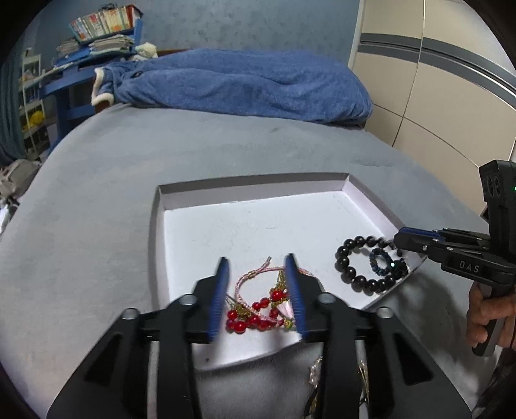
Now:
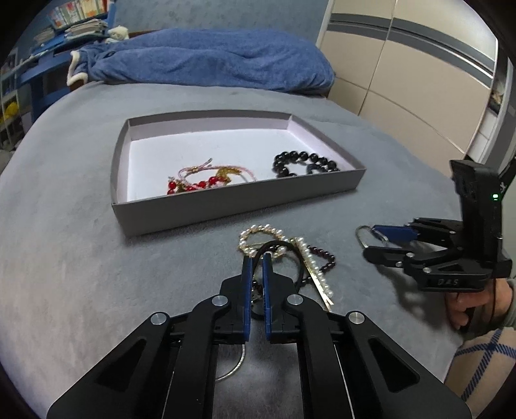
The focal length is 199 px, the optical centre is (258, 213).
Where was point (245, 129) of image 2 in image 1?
[300, 194]
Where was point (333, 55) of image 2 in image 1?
[366, 79]
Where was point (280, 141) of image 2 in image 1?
[339, 212]
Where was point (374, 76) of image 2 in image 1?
[409, 102]
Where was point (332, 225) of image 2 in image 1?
hidden
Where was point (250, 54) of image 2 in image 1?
[286, 81]
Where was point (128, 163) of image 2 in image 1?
[165, 255]
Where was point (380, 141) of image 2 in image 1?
[424, 186]
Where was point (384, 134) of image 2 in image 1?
[425, 174]
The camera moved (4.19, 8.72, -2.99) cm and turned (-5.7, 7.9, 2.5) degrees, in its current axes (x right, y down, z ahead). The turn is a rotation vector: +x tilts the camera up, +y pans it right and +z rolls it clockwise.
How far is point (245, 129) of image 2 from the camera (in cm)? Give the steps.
Match in image 1: (300, 194)
Lens distortion: too large to triangulate
Depth ≈ 32.3 cm
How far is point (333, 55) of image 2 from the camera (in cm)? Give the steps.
Match in image 1: (366, 79)
Lens distortion: too large to triangulate
Depth ≈ 132.2 cm
